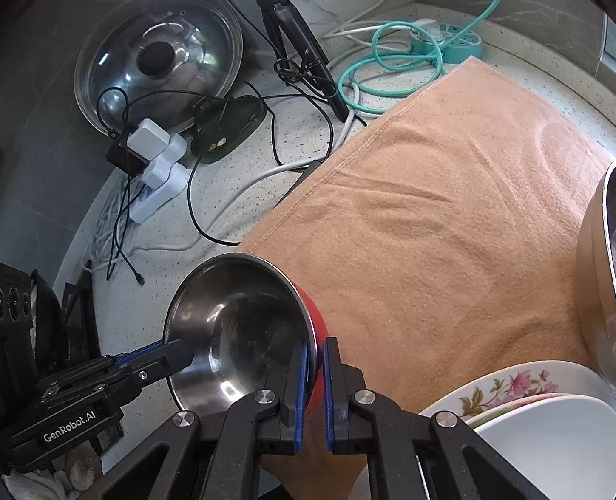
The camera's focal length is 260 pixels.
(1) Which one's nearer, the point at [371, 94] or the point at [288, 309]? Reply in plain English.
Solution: The point at [288, 309] is closest.
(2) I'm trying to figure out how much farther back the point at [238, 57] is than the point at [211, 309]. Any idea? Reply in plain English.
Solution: My estimate is 0.205 metres.
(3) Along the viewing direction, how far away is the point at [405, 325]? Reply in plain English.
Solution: It's 0.151 metres away.
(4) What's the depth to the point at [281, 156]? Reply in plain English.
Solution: Roughly 0.296 metres.
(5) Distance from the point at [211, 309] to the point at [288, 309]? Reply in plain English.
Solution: Estimated: 0.055 metres.
